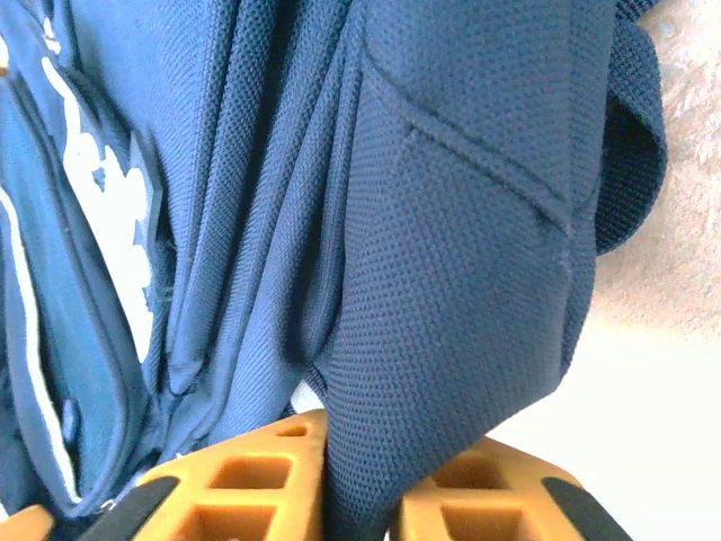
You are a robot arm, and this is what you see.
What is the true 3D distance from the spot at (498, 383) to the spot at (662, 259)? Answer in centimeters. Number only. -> 6.2
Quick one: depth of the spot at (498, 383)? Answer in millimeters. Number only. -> 62
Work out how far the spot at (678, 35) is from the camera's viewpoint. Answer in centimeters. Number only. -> 9.0
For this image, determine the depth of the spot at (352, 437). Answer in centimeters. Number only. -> 6.3
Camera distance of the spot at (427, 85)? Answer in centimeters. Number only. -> 5.3
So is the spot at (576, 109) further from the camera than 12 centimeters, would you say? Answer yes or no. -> no
